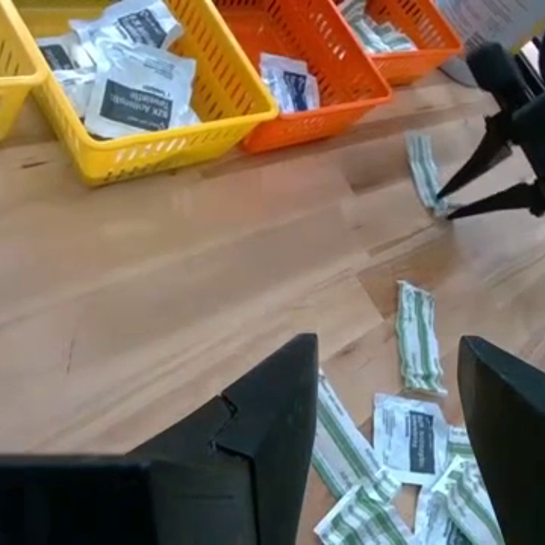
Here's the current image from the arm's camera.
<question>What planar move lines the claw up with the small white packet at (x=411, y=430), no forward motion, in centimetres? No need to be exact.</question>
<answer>Slide 3 cm right and 14 cm down.</answer>
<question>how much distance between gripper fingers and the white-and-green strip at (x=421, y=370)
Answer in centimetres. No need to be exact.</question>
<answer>Close to 24 cm.</answer>
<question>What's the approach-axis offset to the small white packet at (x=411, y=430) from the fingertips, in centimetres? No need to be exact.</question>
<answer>16 cm ahead.</answer>
